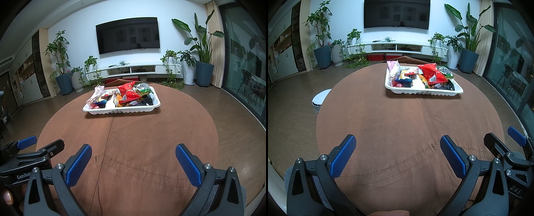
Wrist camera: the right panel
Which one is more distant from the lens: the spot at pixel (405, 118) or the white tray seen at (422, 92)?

The white tray seen at (422, 92) sits farther back.

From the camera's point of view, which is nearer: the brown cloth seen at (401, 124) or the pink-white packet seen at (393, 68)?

Going with the brown cloth.

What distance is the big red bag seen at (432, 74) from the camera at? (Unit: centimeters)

Around 37.5 centimeters.

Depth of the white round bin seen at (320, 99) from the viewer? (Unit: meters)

0.595 meters from the camera.

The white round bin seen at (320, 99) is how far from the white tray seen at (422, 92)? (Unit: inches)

Around 27.5 inches, point to point.

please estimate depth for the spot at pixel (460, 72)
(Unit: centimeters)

Its depth is about 201.5 centimeters.

